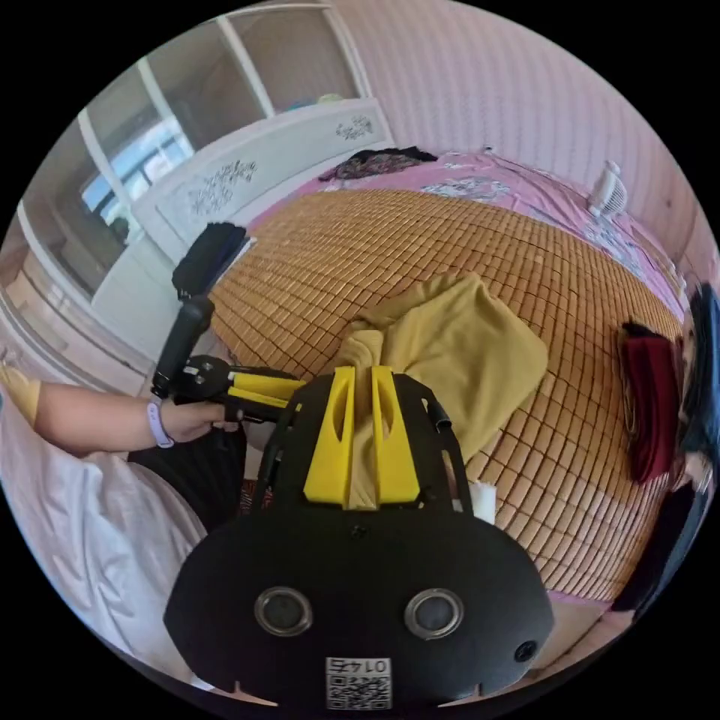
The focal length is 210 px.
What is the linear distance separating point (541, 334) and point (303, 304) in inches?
18.92

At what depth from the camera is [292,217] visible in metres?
0.769

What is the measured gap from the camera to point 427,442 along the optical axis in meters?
0.074

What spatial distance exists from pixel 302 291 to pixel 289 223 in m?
0.539

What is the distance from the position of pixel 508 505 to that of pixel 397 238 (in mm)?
599

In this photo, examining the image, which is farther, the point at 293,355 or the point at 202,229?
the point at 202,229

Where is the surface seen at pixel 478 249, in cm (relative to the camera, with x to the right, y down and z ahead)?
(27.9, -27.9, 40.0)

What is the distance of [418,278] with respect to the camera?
396mm

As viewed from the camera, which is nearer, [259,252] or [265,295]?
[265,295]

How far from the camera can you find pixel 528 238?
383 mm

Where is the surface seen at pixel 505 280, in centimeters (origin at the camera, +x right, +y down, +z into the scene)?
(29.4, -17.7, 34.5)

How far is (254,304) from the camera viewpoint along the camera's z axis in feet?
1.684

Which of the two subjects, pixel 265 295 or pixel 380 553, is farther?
pixel 265 295

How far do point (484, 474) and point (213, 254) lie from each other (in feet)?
3.295

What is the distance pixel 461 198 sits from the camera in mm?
542

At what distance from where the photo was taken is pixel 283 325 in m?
0.438

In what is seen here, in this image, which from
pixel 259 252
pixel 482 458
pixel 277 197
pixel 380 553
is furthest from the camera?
pixel 277 197

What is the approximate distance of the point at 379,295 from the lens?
40.0 cm

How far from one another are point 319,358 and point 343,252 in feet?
1.068

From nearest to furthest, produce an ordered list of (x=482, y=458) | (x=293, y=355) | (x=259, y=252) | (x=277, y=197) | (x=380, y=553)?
(x=380, y=553) < (x=482, y=458) < (x=293, y=355) < (x=259, y=252) < (x=277, y=197)

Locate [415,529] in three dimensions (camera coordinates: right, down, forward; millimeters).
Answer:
(14, 41, 44)

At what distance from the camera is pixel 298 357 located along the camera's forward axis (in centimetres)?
38.4

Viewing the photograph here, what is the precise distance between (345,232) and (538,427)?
2.198ft
